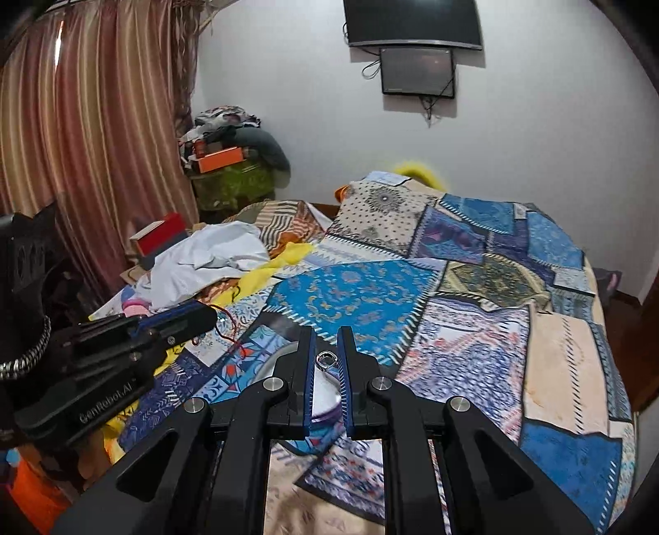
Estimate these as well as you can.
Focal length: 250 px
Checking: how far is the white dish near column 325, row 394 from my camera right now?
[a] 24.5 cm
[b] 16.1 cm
a
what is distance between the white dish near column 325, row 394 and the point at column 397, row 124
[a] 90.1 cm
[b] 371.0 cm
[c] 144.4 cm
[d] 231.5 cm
c
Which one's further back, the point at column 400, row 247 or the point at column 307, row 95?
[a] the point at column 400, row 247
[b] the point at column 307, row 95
b
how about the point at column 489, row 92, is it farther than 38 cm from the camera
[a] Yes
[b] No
a
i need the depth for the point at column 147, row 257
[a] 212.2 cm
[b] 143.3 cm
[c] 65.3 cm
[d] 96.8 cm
d
